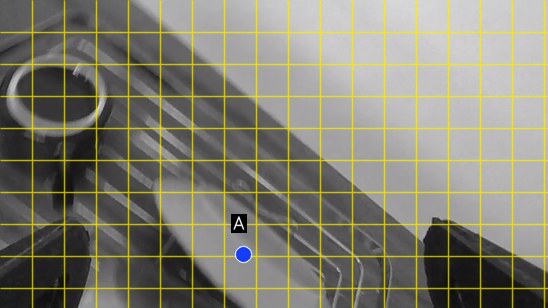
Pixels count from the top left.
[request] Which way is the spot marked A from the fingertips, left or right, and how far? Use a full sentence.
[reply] Taken left-right from the claw, the spot marked A is located 0.8 cm to the left.
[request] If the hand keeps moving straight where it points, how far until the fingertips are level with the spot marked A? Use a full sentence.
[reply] The remaining forward travel before the fingers are even with the spot marked A is 10.3 cm.
